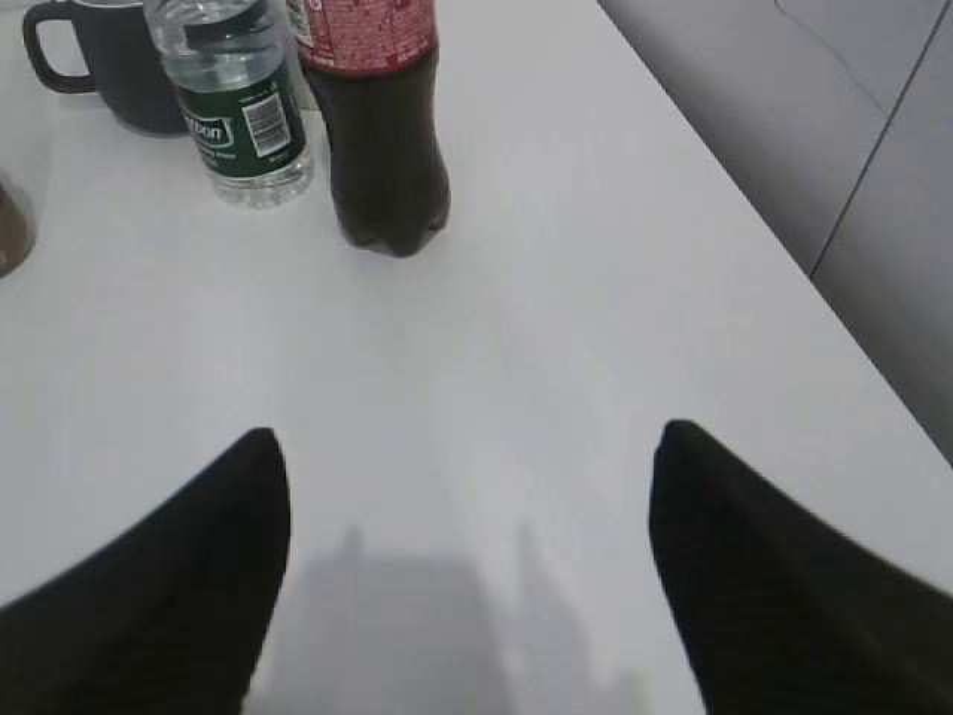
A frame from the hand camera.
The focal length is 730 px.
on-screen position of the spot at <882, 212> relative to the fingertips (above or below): Above.
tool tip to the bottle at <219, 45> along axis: 22 cm.
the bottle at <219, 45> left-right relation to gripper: Left.
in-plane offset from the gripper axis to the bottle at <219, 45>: 10 cm to the left and 6 cm up.
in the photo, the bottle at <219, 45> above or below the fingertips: Above.
